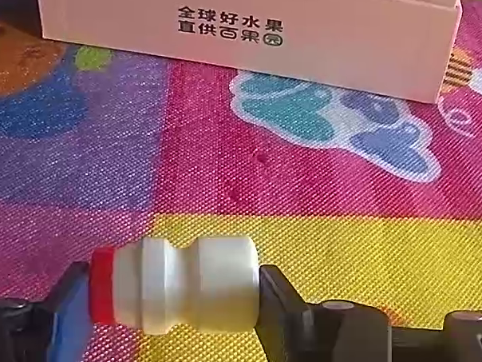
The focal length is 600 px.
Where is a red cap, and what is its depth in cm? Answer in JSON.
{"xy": [104, 258], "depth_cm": 13.3}
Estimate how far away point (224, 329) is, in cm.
12.6
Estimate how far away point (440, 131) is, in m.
0.25
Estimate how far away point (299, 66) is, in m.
0.27
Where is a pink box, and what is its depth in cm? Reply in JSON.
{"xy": [365, 20], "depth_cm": 24.5}
